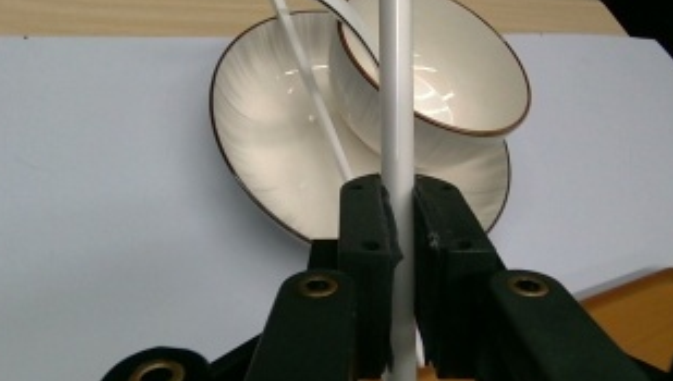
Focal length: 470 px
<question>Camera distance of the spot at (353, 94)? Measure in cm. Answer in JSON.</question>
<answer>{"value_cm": 24}</answer>
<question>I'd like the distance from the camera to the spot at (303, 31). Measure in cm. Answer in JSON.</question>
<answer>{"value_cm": 31}</answer>
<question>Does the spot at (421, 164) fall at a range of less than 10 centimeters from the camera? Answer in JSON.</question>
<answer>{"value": false}</answer>
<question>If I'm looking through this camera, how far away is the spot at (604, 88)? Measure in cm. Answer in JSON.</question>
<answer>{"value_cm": 43}</answer>
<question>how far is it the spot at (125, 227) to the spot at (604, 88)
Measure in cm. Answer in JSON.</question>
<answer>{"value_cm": 41}</answer>
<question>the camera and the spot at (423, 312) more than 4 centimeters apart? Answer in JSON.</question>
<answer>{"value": true}</answer>
